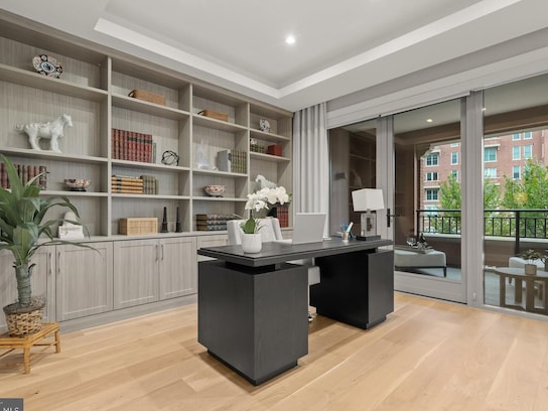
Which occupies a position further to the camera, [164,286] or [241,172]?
[241,172]

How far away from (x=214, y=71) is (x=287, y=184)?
2.08 metres

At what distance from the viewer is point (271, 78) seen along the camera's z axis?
4.36m

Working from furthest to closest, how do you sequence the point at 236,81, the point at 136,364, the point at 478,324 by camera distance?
the point at 236,81 > the point at 478,324 > the point at 136,364

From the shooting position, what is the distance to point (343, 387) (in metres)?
1.90

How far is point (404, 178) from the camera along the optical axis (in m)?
4.05

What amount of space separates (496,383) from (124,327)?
289 centimetres

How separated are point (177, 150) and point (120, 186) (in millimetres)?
946

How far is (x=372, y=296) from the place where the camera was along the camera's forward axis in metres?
2.81

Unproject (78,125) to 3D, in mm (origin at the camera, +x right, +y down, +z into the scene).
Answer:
(-2015, -824, 3294)

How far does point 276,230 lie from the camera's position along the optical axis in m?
3.36

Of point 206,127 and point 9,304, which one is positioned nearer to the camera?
point 9,304

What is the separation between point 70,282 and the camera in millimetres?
2790

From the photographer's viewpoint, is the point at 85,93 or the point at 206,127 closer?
the point at 85,93

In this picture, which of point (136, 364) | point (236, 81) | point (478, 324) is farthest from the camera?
point (236, 81)

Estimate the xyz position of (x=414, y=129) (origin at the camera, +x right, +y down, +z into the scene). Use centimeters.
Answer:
(176, -95, 398)

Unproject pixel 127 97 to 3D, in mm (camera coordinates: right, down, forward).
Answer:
(-1516, -1121, 3311)

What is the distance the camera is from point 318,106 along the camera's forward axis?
15.7ft

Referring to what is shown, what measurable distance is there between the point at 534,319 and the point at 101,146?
463 cm

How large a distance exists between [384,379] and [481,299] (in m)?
2.04

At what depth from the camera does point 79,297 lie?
9.31ft

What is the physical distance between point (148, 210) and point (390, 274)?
2766 millimetres

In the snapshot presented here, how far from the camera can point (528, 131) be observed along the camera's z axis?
3137mm
